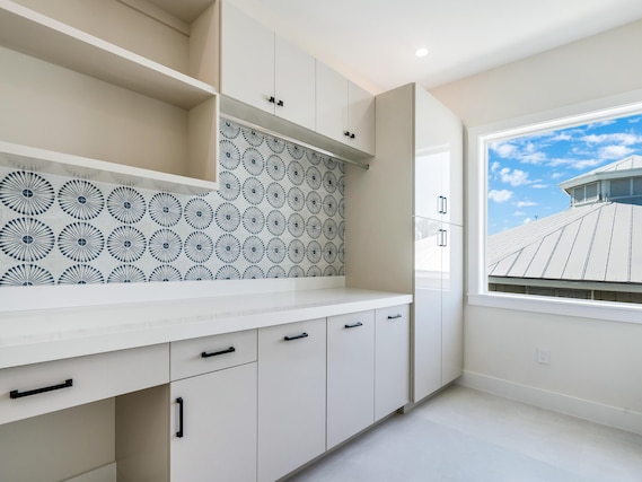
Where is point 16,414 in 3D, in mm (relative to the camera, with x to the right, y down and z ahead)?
(-836, 477, 915)

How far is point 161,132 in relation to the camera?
1799mm

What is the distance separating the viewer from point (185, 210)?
188cm

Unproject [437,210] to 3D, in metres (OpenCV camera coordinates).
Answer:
(0.90, -0.24, 2.74)

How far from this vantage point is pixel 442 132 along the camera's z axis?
283cm

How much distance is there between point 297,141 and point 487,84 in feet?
6.39

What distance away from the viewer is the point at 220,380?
4.43 feet

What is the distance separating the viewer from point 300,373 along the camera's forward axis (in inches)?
66.2

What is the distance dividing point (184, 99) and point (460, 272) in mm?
2541

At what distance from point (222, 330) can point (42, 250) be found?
33.1 inches

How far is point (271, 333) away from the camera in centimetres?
154

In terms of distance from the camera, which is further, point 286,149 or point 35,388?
point 286,149

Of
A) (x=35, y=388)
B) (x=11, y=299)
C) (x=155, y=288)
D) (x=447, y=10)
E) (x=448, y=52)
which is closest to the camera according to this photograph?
(x=35, y=388)

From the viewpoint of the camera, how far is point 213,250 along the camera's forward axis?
2007 mm

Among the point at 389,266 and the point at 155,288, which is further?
the point at 389,266

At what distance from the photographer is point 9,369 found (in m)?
0.90

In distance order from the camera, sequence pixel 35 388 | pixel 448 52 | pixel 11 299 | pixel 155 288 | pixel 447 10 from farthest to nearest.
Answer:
1. pixel 448 52
2. pixel 447 10
3. pixel 155 288
4. pixel 11 299
5. pixel 35 388

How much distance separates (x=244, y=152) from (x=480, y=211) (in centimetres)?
211

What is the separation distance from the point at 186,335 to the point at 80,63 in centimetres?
124

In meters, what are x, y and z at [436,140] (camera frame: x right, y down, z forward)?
(0.89, -0.78, 2.74)

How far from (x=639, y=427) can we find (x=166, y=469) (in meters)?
2.90

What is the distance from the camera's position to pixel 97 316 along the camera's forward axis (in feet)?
4.18

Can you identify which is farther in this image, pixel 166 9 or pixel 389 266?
pixel 389 266
